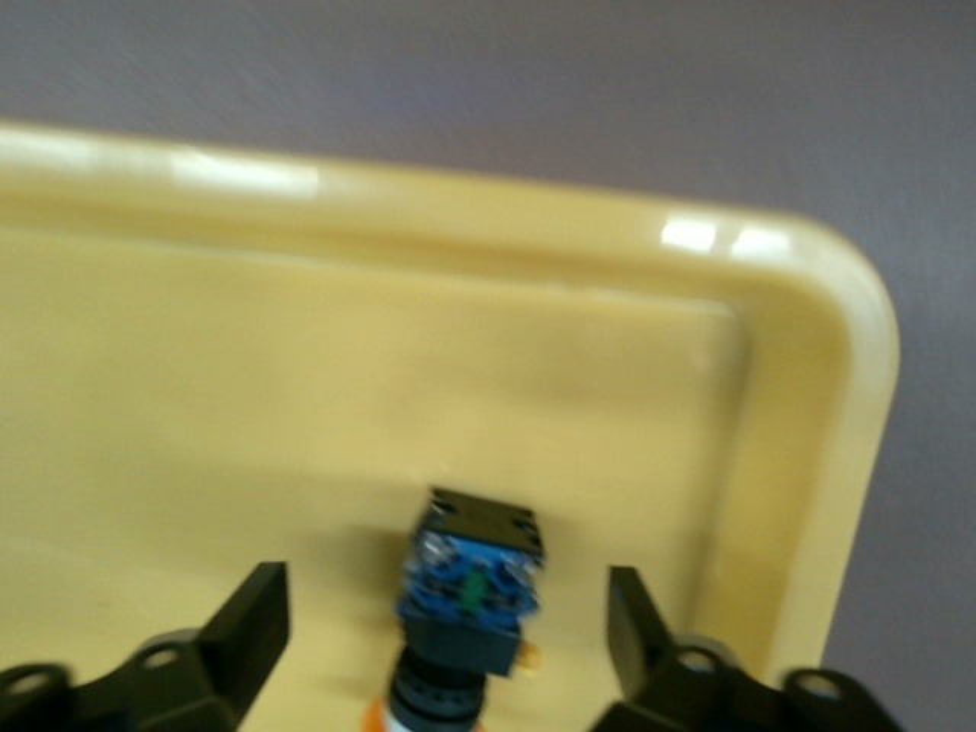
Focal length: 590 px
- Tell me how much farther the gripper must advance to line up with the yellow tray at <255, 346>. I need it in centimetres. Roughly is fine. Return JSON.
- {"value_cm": 1}
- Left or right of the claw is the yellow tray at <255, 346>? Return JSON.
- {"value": "left"}
